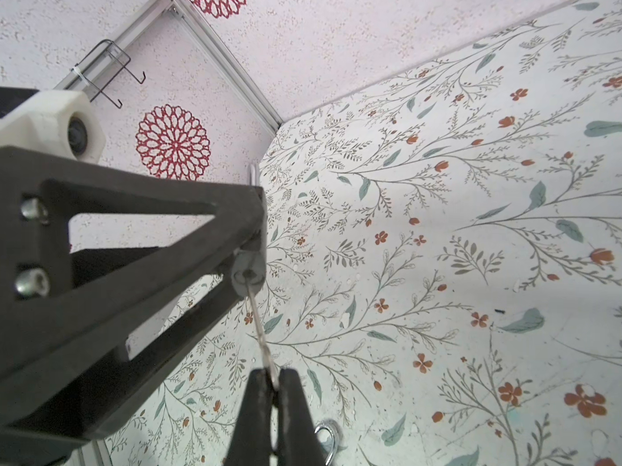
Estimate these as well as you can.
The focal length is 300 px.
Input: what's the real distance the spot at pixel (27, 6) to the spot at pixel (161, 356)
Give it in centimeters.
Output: 68.5 cm
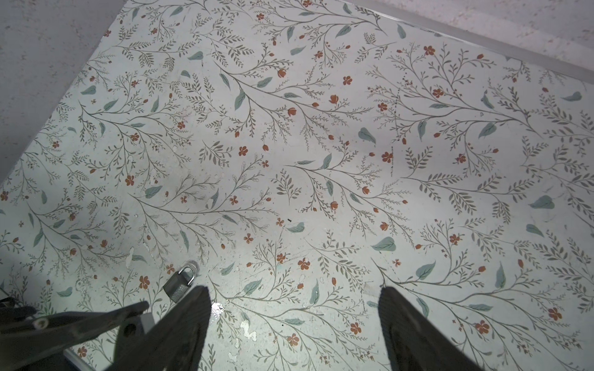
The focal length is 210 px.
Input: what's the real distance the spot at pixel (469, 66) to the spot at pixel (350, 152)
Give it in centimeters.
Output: 23.9 cm
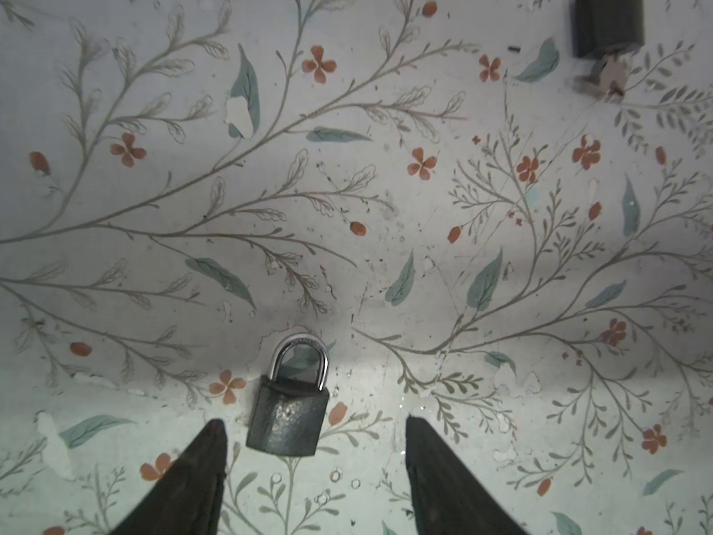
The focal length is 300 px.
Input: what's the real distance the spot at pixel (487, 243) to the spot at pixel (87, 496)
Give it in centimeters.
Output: 21.6 cm
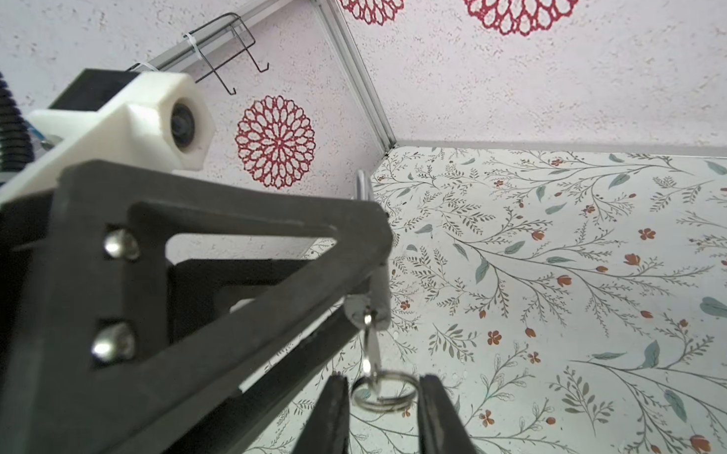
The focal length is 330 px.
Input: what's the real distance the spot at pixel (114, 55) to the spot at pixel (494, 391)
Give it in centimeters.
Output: 63.4 cm
